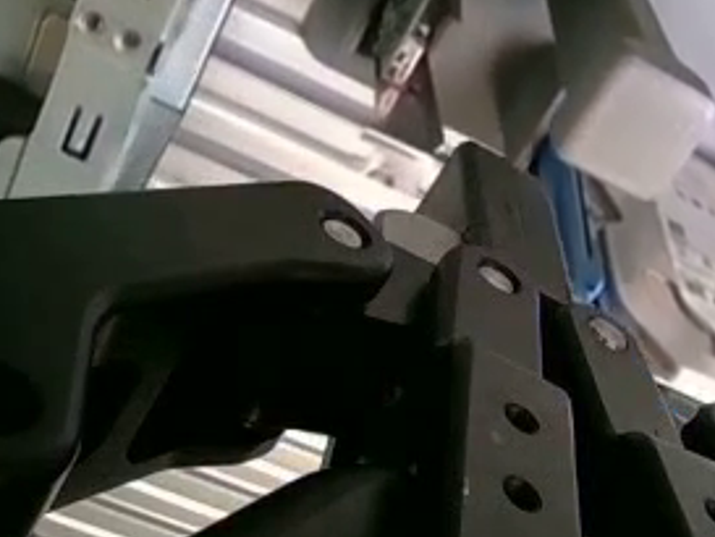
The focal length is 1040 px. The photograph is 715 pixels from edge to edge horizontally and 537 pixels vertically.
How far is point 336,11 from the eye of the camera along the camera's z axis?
1.183 ft

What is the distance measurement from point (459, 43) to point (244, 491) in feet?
0.790

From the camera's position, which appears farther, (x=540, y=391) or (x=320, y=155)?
(x=320, y=155)

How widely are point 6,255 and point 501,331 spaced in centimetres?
5.0

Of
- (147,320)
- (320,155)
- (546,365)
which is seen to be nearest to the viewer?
(147,320)

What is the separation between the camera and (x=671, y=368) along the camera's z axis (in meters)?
0.252

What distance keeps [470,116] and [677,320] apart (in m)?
0.133

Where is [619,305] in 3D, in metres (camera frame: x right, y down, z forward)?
(0.068, 0.009, 0.263)

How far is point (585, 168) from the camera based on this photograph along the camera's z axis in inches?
9.00

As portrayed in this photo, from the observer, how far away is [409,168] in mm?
255

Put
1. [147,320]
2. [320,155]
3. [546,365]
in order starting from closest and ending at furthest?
[147,320] < [546,365] < [320,155]

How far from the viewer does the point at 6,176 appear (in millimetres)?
212

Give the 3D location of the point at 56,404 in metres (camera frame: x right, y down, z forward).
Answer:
(-0.021, 0.009, 0.074)

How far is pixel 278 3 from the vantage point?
36.4 centimetres

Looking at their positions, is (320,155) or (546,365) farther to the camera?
(320,155)

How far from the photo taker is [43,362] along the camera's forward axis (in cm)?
7.7

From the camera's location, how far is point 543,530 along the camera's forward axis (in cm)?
7.8

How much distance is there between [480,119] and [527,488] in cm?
30.2

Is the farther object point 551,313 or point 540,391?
point 551,313

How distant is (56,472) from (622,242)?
0.777 feet

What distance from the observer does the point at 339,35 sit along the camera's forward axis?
36.4 cm

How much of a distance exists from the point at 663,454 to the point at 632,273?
186 millimetres

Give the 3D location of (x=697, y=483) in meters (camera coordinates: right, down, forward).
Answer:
(0.032, 0.020, 0.094)
